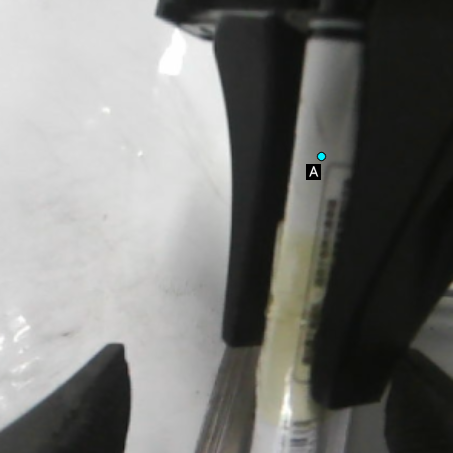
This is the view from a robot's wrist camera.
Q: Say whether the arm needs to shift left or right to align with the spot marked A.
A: right
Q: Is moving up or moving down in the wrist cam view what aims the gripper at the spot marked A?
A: up
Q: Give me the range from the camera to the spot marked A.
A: 10.1 centimeters
